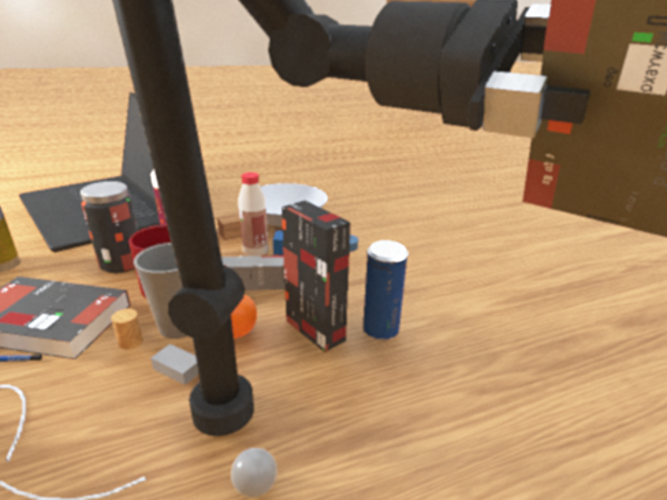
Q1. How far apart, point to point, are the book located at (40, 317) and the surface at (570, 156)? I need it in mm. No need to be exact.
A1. approximately 658 millimetres

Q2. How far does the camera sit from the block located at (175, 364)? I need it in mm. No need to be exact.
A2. approximately 559 millimetres

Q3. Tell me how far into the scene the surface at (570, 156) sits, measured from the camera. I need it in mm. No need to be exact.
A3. approximately 302 millimetres

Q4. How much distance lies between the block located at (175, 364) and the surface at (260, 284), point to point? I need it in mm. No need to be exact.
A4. approximately 212 millimetres

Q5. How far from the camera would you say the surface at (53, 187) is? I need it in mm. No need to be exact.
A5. approximately 1105 millimetres

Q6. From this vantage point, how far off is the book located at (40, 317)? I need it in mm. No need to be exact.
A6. approximately 621 millimetres

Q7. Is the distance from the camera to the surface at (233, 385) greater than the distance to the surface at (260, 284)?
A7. no

